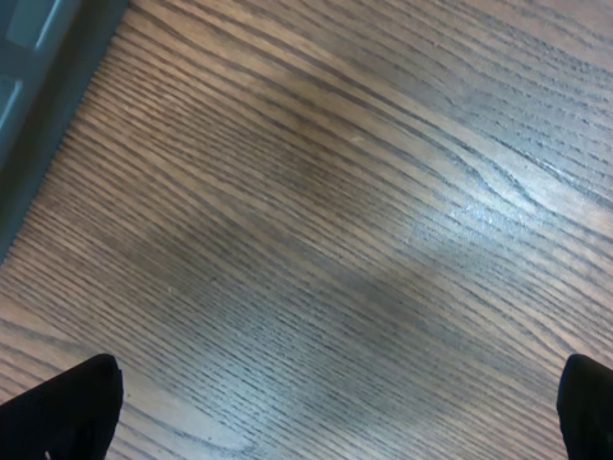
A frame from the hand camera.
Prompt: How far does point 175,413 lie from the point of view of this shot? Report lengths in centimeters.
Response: 19.1

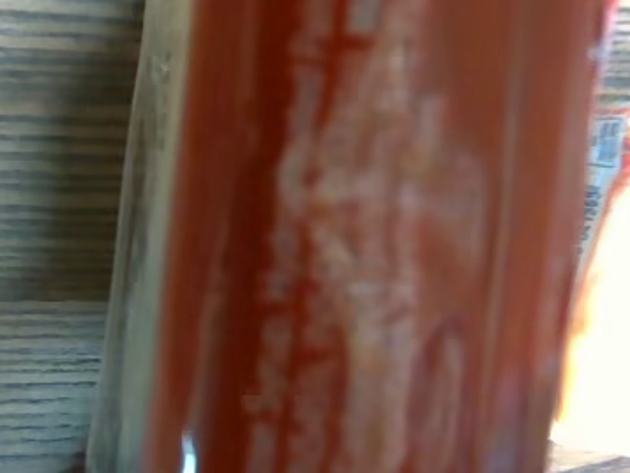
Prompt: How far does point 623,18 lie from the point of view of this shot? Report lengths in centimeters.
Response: 14.1

